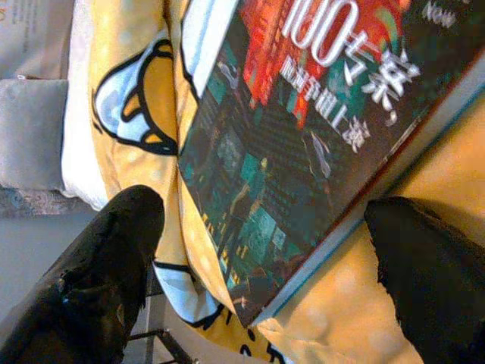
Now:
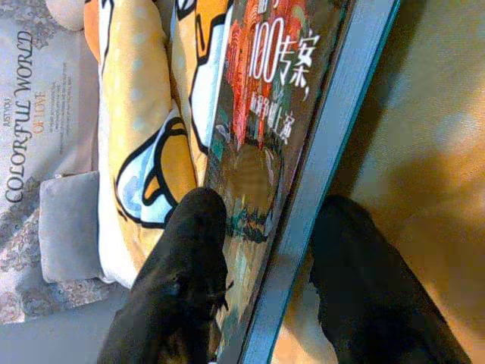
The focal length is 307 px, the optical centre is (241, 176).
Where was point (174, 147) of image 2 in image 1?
[159, 69]
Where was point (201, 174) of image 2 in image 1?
[181, 101]
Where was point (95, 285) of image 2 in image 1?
[55, 199]
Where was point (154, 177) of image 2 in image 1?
[135, 96]
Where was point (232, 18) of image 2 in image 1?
out of view
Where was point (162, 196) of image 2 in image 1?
[141, 115]
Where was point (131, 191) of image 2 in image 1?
[110, 105]
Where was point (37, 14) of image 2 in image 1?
out of view
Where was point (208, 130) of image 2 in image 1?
[196, 59]
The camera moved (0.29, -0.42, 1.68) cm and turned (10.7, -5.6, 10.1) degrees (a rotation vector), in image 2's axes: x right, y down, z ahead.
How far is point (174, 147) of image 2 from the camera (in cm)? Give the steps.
In image 1: (159, 69)
Lens distortion: small
Corrected for the turn = (159, 69) rotated by (-10.7, 5.6, -10.1) degrees = (182, 144)
Parallax in x = 182 - 174 = 8 px, too small to triangulate
Depth ≈ 25.9 cm
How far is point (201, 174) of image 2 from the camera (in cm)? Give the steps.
In image 1: (181, 101)
Lens distortion: small
Corrected for the turn = (181, 101) rotated by (-10.7, 5.6, -10.1) degrees = (206, 169)
Parallax in x = 206 - 201 = 5 px, too small to triangulate
Depth ≈ 25.3 cm
